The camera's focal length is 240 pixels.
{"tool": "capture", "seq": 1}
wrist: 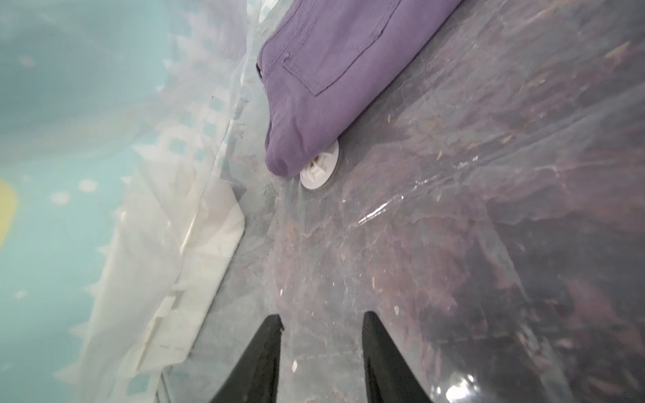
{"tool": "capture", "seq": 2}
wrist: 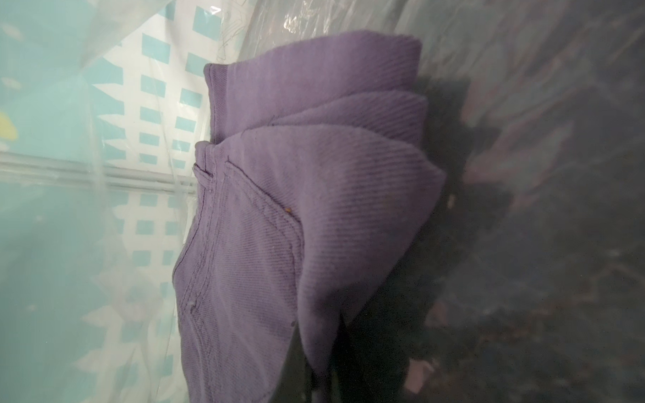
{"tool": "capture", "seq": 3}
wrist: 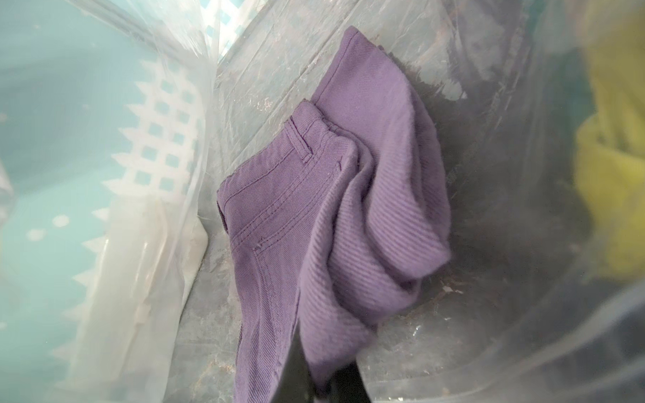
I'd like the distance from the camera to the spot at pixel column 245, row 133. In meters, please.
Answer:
0.413 meters.
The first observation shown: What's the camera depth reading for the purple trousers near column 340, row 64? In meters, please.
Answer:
0.209 meters.
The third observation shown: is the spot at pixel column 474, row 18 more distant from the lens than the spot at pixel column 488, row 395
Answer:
Yes.
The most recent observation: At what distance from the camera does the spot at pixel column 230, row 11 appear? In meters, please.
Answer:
0.538 meters.
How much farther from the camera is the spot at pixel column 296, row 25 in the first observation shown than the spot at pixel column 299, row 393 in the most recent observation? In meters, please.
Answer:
0.228 meters.
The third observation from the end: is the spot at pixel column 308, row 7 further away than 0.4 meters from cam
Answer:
No.
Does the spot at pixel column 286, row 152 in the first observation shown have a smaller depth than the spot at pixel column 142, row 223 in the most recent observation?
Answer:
Yes.
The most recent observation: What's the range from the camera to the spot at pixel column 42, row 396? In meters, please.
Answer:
0.416 meters.
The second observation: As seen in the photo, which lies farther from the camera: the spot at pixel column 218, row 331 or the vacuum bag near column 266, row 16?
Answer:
The vacuum bag near column 266, row 16.
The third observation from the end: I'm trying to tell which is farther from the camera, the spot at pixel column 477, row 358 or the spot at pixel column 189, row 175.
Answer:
The spot at pixel column 189, row 175.
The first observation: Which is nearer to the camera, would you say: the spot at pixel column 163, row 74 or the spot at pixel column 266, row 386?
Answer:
The spot at pixel column 266, row 386.
